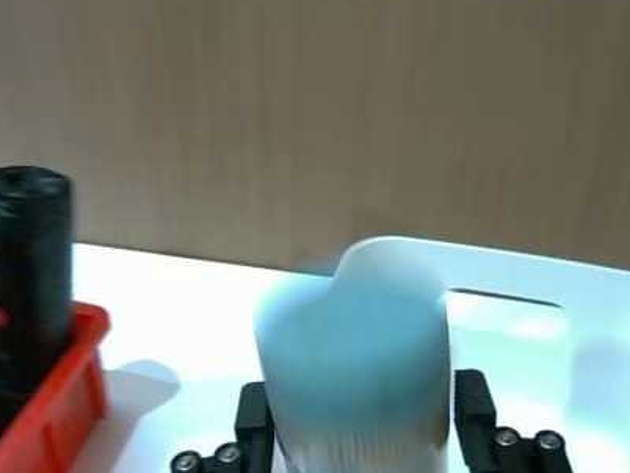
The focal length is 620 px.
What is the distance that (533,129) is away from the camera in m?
0.43

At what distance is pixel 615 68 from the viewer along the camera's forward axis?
397 mm

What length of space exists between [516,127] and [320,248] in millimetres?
190

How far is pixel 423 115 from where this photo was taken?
44.4cm

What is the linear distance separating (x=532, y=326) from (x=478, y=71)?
177 millimetres

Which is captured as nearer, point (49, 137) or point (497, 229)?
point (497, 229)

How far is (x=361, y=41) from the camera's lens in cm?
42.6

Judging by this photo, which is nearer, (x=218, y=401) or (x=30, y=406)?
(x=30, y=406)

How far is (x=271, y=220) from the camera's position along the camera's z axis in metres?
0.52

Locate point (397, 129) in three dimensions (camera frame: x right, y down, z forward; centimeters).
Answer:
(6.2, -8.0, 45.5)

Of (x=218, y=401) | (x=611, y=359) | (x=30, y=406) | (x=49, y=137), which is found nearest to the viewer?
(x=30, y=406)

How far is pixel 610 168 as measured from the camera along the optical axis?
0.44m

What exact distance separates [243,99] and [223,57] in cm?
3.5

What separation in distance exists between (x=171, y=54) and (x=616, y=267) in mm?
382

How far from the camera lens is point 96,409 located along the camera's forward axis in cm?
39.4

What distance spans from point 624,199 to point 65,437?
1.331 ft

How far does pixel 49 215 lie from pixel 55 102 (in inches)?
8.93

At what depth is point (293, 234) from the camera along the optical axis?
1.723ft

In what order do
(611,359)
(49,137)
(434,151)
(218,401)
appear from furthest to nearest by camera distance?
(49,137)
(434,151)
(218,401)
(611,359)

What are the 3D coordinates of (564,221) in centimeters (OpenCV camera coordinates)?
(19.3, -1.2, 46.6)

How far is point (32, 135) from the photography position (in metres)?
0.52

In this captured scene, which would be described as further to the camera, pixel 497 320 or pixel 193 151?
pixel 193 151

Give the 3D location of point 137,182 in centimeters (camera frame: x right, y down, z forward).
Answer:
(-15.0, -4.6, 52.9)
